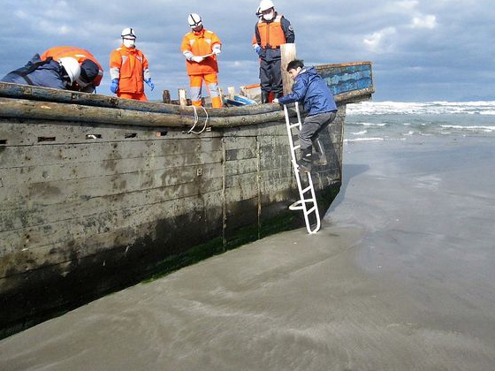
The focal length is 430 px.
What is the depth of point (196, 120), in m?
5.148
